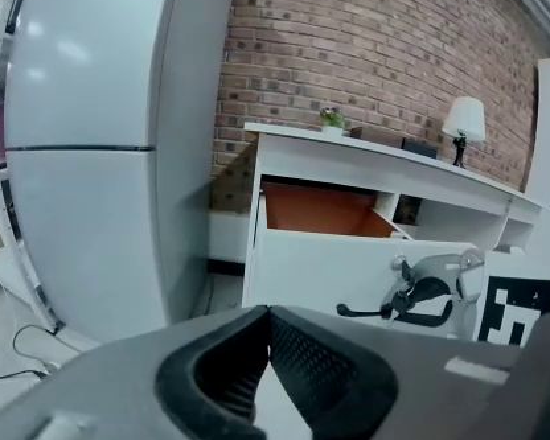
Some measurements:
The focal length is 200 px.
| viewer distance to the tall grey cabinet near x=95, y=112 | 27 centimetres. |
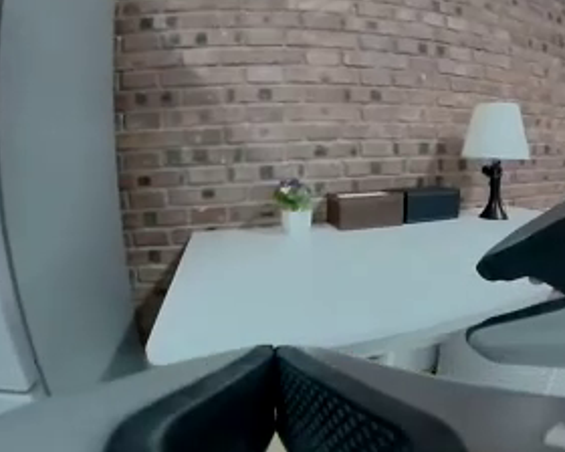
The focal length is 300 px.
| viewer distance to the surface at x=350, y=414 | 7 centimetres. |
